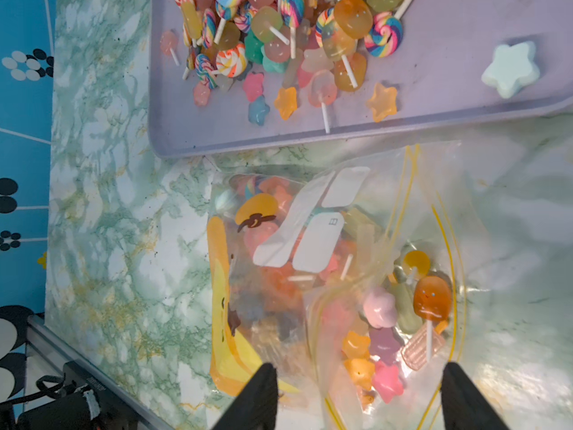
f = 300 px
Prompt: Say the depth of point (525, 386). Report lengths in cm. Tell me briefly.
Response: Looks like 12.5 cm.

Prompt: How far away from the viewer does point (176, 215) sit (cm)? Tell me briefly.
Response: Estimated at 33.5 cm.

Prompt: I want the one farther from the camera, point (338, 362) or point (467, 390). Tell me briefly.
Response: That's point (338, 362).

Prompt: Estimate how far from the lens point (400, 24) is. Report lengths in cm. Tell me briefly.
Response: Its depth is about 16.6 cm.

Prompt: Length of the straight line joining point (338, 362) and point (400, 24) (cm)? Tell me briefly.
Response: 18.7 cm

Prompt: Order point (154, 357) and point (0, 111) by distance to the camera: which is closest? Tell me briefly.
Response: Point (154, 357).

